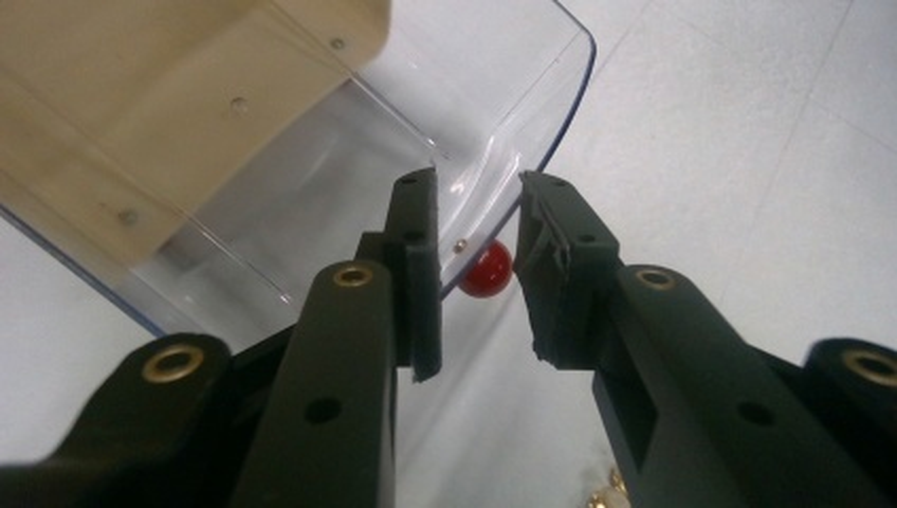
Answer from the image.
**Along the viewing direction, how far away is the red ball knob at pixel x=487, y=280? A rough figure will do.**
16 centimeters

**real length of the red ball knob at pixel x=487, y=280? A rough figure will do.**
2 centimeters

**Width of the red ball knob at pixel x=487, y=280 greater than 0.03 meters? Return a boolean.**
false

